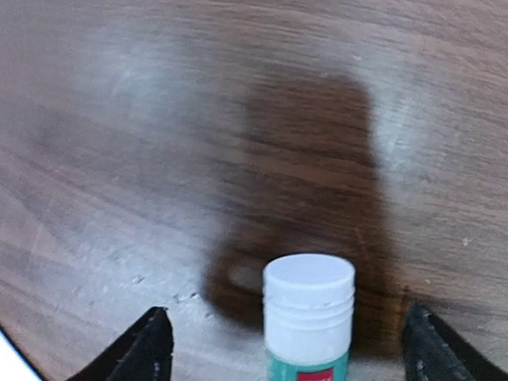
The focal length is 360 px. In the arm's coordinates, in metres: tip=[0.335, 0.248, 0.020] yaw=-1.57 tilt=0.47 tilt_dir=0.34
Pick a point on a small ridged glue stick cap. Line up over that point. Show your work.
Small ridged glue stick cap: pixel (303, 280)
Going straight down, the gripper lands at: (287, 329)
Error right in the image ~ 0.006 m
Error up in the image ~ 0.019 m
Image right, in the arm's axes = (cos(yaw), sin(yaw)) = (cos(-1.57), sin(-1.57)) = (0.001, -1.000)
Image up, in the arm's axes = (-sin(yaw), cos(yaw)) = (1.000, 0.001)
Move = error right * image right + error up * image up = 0.006 * (0.001, -1.000) + 0.019 * (1.000, 0.001) = (0.019, -0.006) m
Target = tip + move = (0.335, 0.248) + (0.019, -0.006) = (0.354, 0.242) m
Distance to move = sqrt(0.019**2 + (-0.006)**2) = 0.01992 m
Already lined up (within 0.02 m)? 0.01992 < 0.02, so yes
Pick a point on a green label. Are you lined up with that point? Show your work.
Green label: pixel (289, 378)
Going straight down, the gripper lands at: (287, 329)
Error right in the image ~ 0.002 m
Error up in the image ~ -0.011 m
Image right, in the arm's axes = (cos(yaw), sin(yaw)) = (cos(-1.57), sin(-1.57)) = (0.001, -1.000)
Image up, in the arm's axes = (-sin(yaw), cos(yaw)) = (1.000, 0.001)
Move = error right * image right + error up * image up = 0.002 * (0.001, -1.000) + (-0.011) * (1.000, 0.001) = (-0.011, -0.002) m
Target = tip + move = (0.335, 0.248) + (-0.011, -0.002) = (0.324, 0.246) m
Distance to move = sqrt((-0.011)**2 + (-0.002)**2) = 0.011 m
Lined up (within 0.02 m)? 0.011 < 0.02, so yes
